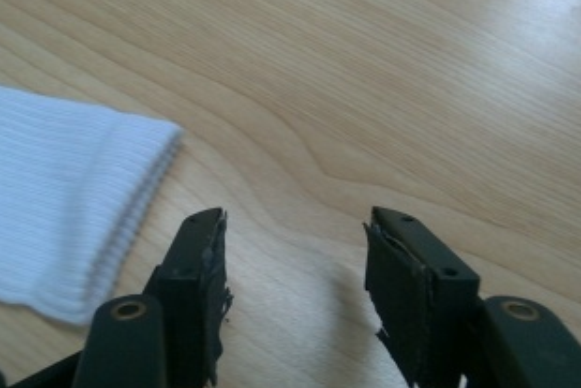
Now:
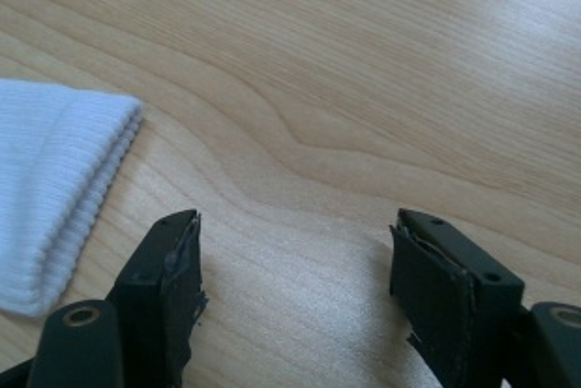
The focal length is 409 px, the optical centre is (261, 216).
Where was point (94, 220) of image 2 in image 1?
[134, 237]
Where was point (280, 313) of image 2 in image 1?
[306, 333]
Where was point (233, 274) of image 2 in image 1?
[263, 294]
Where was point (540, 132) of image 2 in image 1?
[544, 177]
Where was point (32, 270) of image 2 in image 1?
[81, 283]
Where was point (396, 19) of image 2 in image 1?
[416, 64]
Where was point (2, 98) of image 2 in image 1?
[50, 116]
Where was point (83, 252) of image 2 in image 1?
[124, 266]
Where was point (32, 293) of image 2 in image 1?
[80, 304]
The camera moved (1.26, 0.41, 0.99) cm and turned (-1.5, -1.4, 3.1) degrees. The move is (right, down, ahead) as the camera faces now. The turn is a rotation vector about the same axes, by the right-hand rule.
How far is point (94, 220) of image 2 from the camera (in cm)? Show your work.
Match in image 1: (134, 237)
Lens distortion: small
Corrected for the turn = (134, 237) rotated by (1.5, 1.4, -3.1) degrees = (146, 233)
Parallax in x = 146 − 94 = 52 px
Pixels from centre = 146 − 261 = -115 px
Depth = (focal length × move right − pixels from centre × move ahead) ÷ parallax = (409 × 1.26 − (-115) × 0.99) ÷ 52 = (515.34 − (-113.85)) ÷ 52 = 629.19 ÷ 52 = 12.1 cm
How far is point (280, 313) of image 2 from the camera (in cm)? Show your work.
Match in image 1: (306, 333)
Lens distortion: small
Corrected for the turn = (306, 333) rotated by (1.5, 1.4, -3.1) degrees = (322, 319)
Parallax in x = 322 − 280 = 42 px
Pixels from centre = 322 − 261 = 61 px
Depth = (focal length × move right − pixels from centre × move ahead) ÷ parallax = (409 × 1.26 − 61 × 0.99) ÷ 42 = (515.34 − 60.39) ÷ 42 = 454.95 ÷ 42 = 10.8 cm
